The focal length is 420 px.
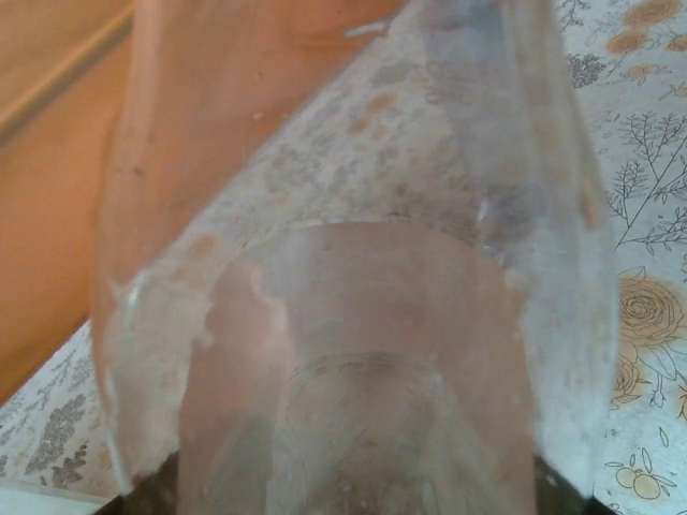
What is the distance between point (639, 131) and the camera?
0.293 metres

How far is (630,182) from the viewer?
273mm

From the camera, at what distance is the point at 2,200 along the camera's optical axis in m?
0.431

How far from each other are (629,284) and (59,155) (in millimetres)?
530

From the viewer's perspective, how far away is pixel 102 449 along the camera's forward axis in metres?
0.350

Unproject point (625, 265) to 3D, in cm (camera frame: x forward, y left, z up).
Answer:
(24.4, -16.5, -0.5)

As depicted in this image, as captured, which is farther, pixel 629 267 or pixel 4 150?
pixel 4 150

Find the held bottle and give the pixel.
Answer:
(354, 355)

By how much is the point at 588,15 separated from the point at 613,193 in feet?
0.746

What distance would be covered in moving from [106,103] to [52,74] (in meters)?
0.053

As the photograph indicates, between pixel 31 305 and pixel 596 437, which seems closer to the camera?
pixel 596 437

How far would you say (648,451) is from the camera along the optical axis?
190mm

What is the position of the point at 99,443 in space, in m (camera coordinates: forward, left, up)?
(0.355, 0.210, -0.160)

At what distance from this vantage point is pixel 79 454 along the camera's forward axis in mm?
359

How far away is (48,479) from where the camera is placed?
1.176 feet

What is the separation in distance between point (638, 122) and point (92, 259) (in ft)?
1.847

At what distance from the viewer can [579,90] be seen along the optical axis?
0.341 m
